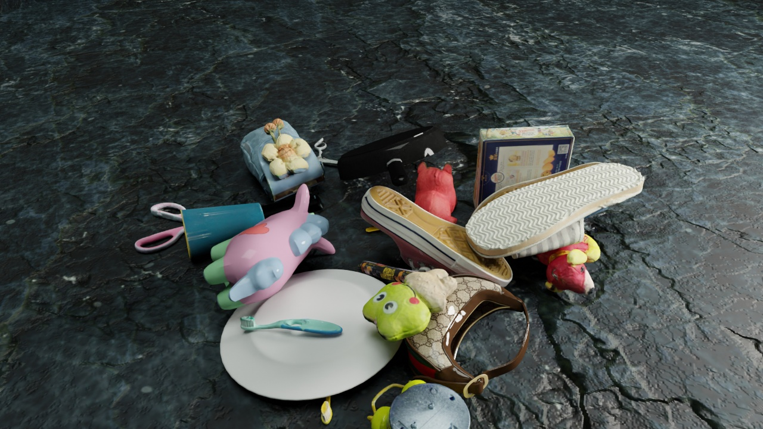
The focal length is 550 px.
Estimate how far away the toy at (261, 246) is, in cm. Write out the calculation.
Edges: (217, 299), (328, 222)
True span across the line of sight ≈ 19.1 cm
Span in the image = sqrt((328 - 217)^2 + (299 - 222)^2) = 135 px
Distance = focal length * true span / span in the image = 550 * 19.1 / 135 = 77.8 cm
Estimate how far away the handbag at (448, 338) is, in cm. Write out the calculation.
Edges: (499, 285), (424, 381)
True span across the line of sight ≈ 14.7 cm
Span in the image = sqrt((499 - 424)^2 + (381 - 285)^2) = 122 px
Distance = focal length * true span / span in the image = 550 * 14.7 / 122 = 66.3 cm
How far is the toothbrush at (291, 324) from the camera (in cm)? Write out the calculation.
Edges: (240, 323), (342, 328)
True span across the line of sight ≈ 12.7 cm
Span in the image = sqrt((342 - 240)^2 + (328 - 323)^2) = 102 px
Distance = focal length * true span / span in the image = 550 * 12.7 / 102 = 68.5 cm
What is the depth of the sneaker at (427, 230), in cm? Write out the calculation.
Edges: (360, 203), (509, 282)
True span across the line of sight ≈ 24.4 cm
Span in the image = sqrt((509 - 360)^2 + (282 - 203)^2) = 169 px
Distance = focal length * true span / span in the image = 550 * 24.4 / 169 = 79.4 cm
